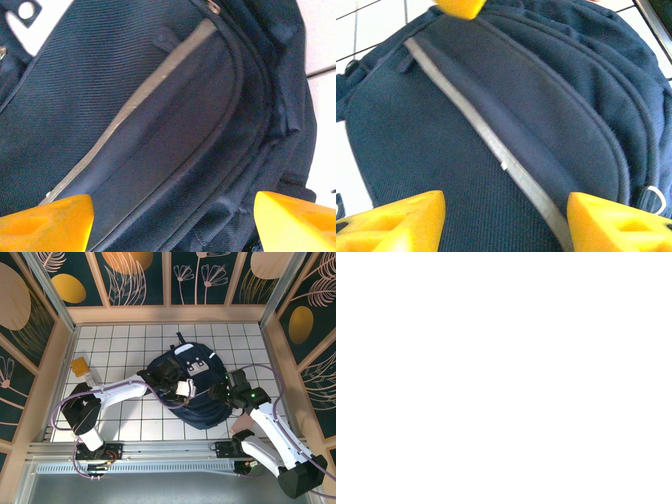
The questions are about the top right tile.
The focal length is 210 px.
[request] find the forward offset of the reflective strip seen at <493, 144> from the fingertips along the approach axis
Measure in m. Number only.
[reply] 0.047
